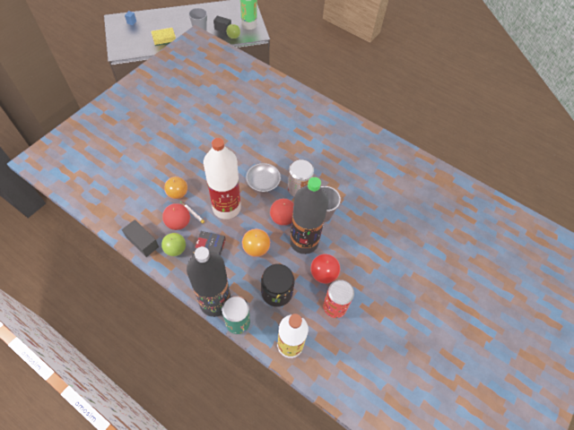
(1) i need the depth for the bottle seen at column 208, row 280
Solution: around 1.0 m
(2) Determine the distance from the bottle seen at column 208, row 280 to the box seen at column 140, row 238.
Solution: around 0.4 m
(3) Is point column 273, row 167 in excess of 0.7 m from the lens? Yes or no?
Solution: yes
